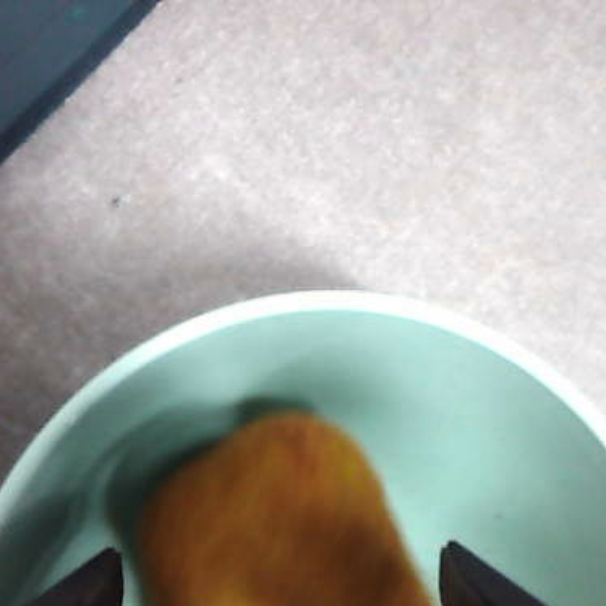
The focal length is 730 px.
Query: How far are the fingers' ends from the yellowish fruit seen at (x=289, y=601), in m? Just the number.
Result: 0.007
